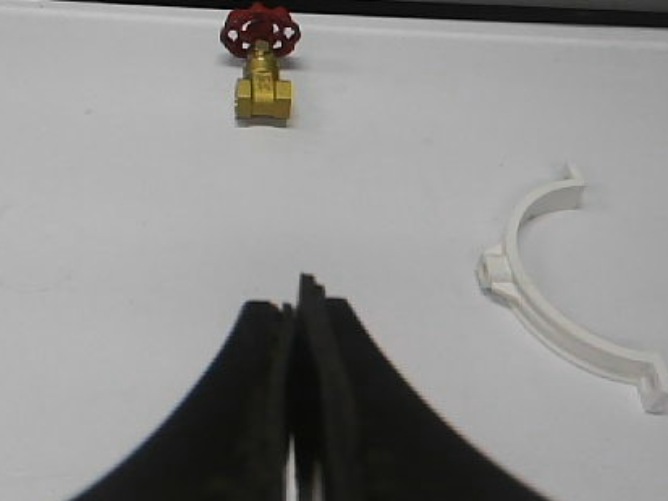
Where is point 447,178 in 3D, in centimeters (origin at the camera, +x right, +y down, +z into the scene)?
(6.9, -4.4, 48.4)

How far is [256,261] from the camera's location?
423 millimetres

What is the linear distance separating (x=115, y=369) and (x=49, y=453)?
4.6cm

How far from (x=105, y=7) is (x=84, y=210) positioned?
19.3 centimetres

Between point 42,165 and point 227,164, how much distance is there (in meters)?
0.105

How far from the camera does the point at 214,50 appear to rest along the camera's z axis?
52.9 centimetres

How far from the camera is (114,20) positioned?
1.759 feet

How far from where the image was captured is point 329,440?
0.281 feet

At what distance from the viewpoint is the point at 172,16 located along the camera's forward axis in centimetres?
54.8

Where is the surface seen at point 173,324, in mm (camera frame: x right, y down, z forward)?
(-79, 36, 391)

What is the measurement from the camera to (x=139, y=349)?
379mm

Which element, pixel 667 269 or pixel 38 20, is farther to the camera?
pixel 38 20

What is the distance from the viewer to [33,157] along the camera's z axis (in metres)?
0.446

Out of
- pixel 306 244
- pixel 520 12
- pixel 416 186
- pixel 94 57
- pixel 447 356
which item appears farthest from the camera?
pixel 520 12

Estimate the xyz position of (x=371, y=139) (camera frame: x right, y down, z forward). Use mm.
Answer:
(24, -70, 496)

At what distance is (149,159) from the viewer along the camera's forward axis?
1.503ft

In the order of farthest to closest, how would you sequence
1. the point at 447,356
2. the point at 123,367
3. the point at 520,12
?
the point at 520,12 > the point at 447,356 > the point at 123,367

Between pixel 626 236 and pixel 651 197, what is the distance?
4.1cm

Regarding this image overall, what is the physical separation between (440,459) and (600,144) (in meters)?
0.479

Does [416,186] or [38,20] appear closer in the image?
[416,186]

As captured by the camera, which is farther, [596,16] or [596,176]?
[596,16]

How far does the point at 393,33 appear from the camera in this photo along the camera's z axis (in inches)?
22.48

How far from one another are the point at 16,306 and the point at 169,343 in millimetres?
76
